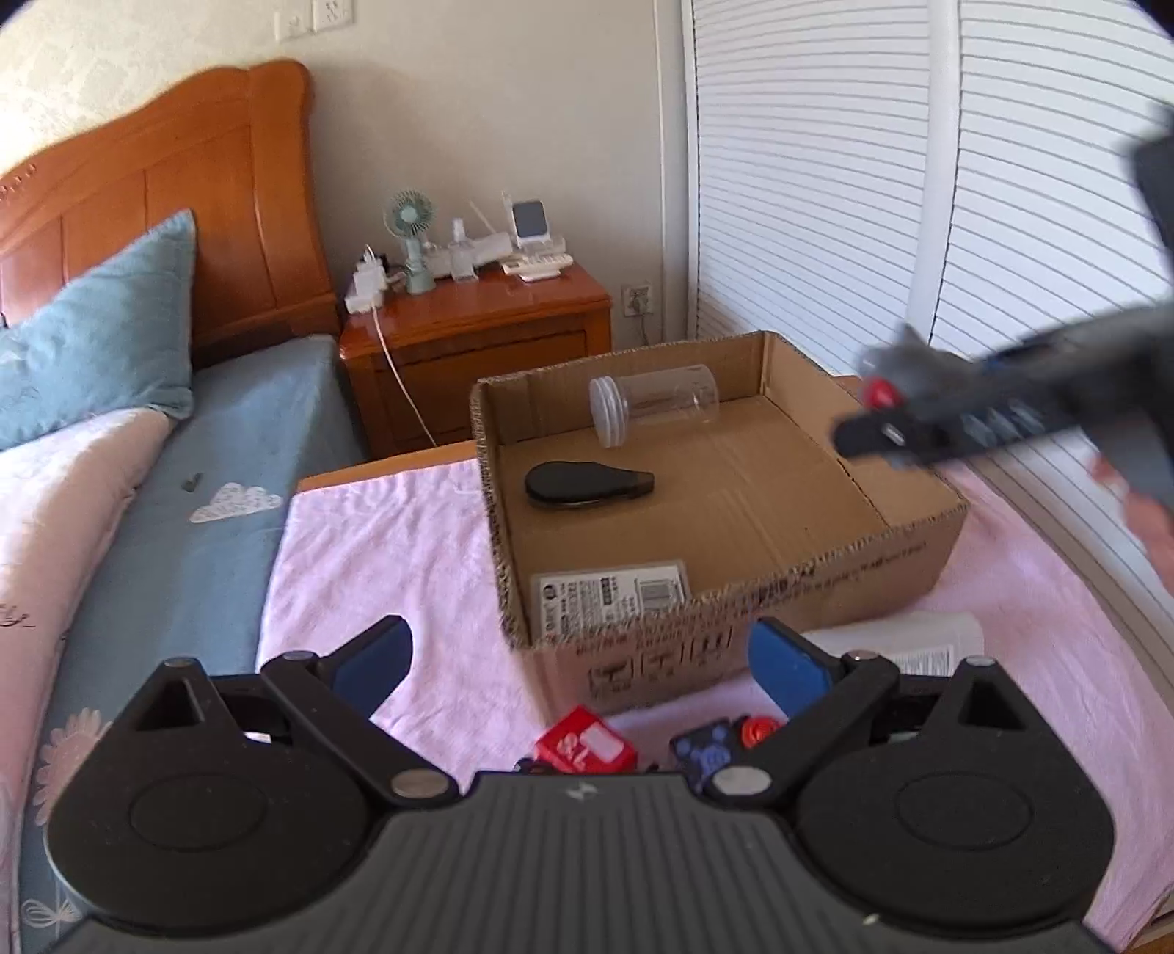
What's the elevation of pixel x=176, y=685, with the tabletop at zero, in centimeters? about 19.0cm
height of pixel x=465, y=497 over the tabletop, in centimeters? about 0.0cm
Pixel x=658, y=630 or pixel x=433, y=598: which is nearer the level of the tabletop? pixel x=433, y=598
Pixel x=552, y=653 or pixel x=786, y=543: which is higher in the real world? pixel x=552, y=653
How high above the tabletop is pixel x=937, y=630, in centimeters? about 6.1cm
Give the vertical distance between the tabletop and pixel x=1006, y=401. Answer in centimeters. about 19.4cm
